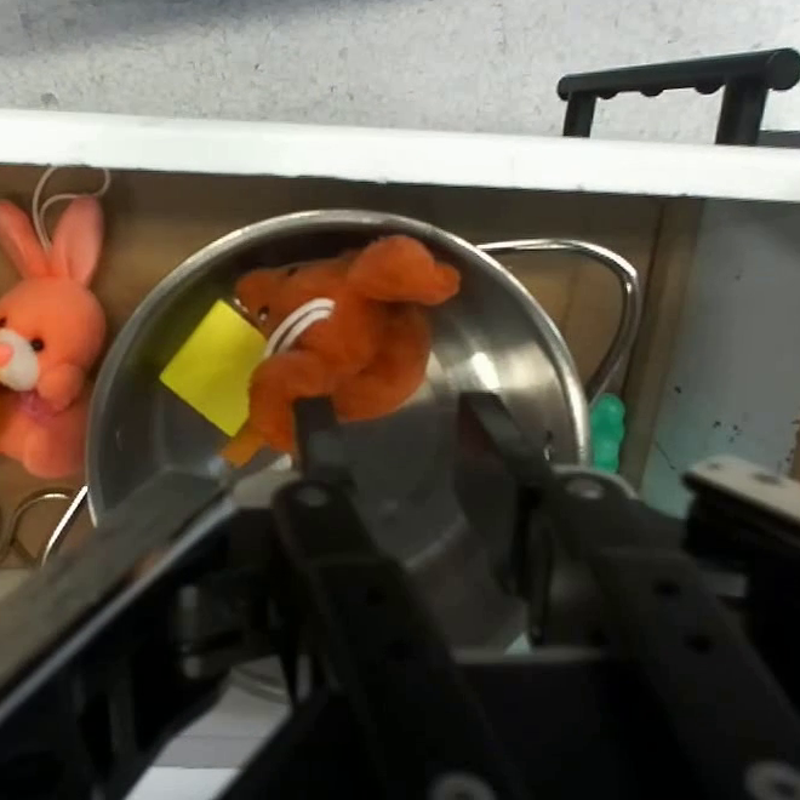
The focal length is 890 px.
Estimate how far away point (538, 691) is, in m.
0.091
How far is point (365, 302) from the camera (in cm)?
21.1
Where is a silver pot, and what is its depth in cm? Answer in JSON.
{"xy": [498, 347], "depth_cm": 25.7}
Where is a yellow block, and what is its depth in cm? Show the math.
Pixel: (207, 371)
Edge pixels: (194, 408), (255, 329)
Apparent size = √((255 - 194)² + (408 - 329)²) = 100 px
Physical size ≈ 2.9 cm
Distance from the camera = focal length · physical size / apparent size = 890 · 2.9 / 100 = 25.8 cm
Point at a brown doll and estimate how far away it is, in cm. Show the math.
Pixel: (337, 310)
Edge pixels: (329, 260), (370, 417)
Apparent size = √((370 - 329)² + (417 - 260)²) = 162 px
Physical size ≈ 4.0 cm
Distance from the camera = focal length · physical size / apparent size = 890 · 4.0 / 162 = 22.0 cm
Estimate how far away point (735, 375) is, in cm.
25.4
